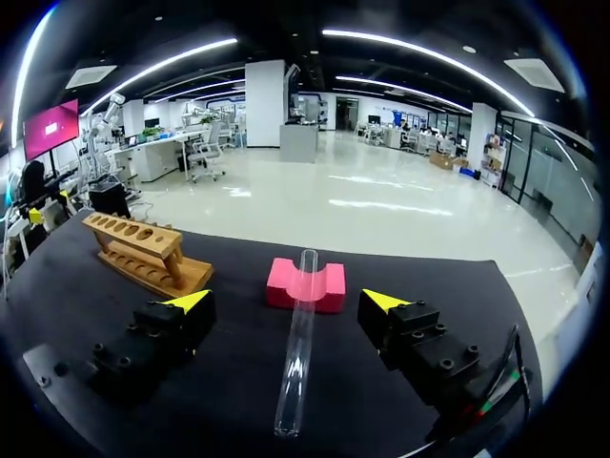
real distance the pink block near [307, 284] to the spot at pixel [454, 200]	3.6 m
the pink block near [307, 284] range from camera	0.2 m
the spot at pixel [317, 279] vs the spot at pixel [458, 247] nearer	the spot at pixel [317, 279]
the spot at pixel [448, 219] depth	2.0 m
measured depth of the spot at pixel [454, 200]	2.6 m
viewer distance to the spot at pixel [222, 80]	4.5 m
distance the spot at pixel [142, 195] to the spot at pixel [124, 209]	1.2 m
